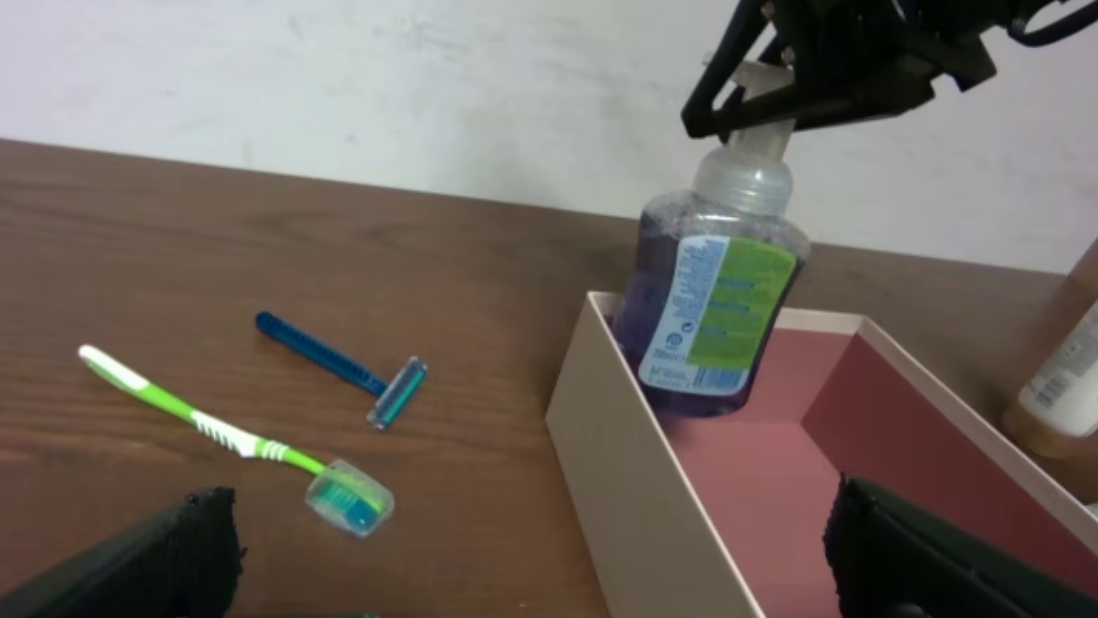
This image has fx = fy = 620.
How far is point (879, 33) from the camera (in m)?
0.207
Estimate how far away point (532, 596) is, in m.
0.277
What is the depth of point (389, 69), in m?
0.547
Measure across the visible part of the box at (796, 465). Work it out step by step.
Real size ~ 22.2 cm
Endpoints: (563, 465), (1036, 465)
Size in pixels = 1036 - 563 = 473 px
